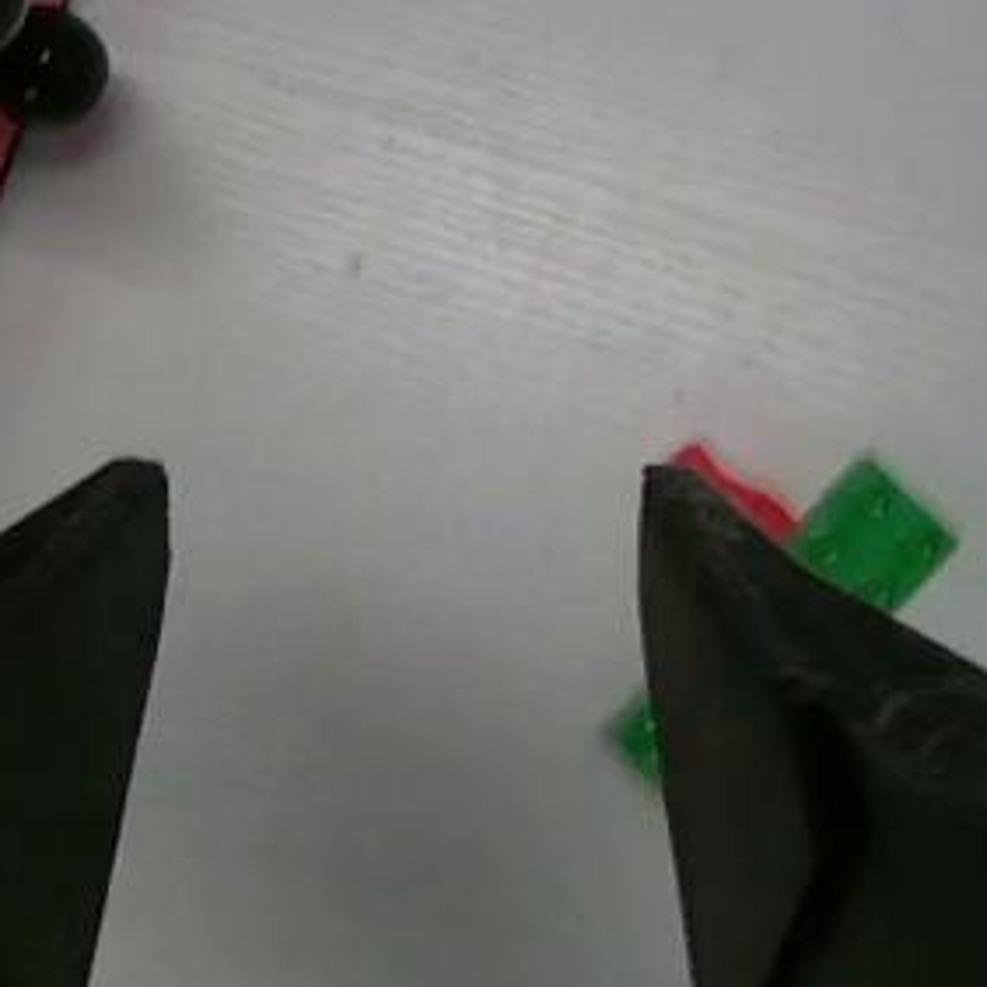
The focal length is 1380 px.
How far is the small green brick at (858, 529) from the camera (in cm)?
33.2
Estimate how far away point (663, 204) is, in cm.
35.8
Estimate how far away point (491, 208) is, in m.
0.360
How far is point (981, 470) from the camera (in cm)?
34.9
